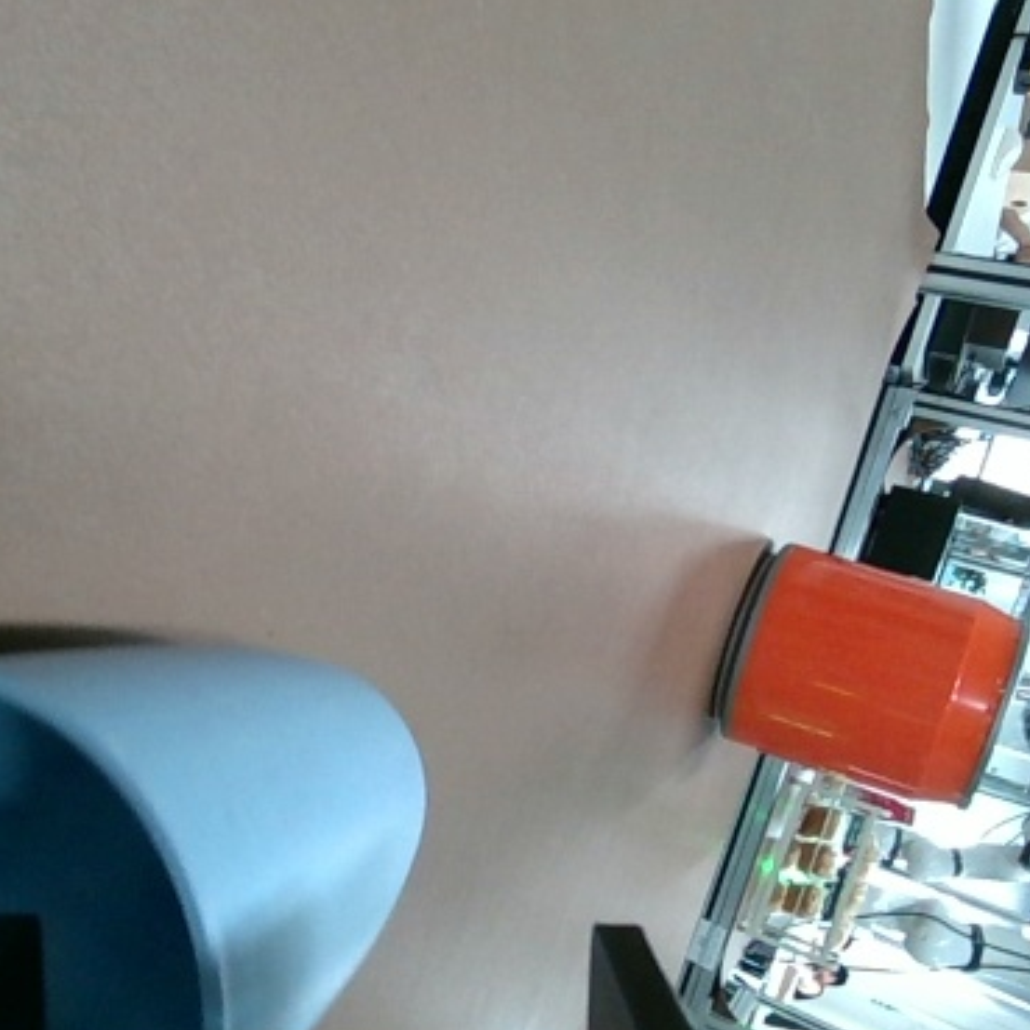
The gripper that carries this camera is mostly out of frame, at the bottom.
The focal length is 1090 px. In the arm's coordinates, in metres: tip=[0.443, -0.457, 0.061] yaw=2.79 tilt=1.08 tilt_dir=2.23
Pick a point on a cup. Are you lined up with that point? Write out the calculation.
Cup: at (113, 925)
Spot straight below the gripper: (306, 989)
Gap right in the picture ≈ 0.004 m
Gap up in the picture ≈ -0.021 m (as if seen from straight overhead; perspective puts the point's pixel above the landing spot)
Picture right, in the arm's axes = (cos(yaw), sin(yaw)) = (cos(2.79), sin(2.79)) = (-0.939, 0.344)
Picture up, in the arm's axes = (-sin(yaw), cos(yaw)) = (-0.344, -0.939)
Move = gap right × picture right + gap up × picture up = 0.004 × (-0.939, 0.344) + (-0.021) × (-0.344, -0.939) = (0.003, 0.021) m
Target = tip + move = (0.443, -0.457) + (0.003, 0.021) = (0.446, -0.436) m
Distance to move = √(0.003² + 0.021²) = 0.021 m
Lined up (within 0.02 m)? 0.021 ≥ 0.02, so no
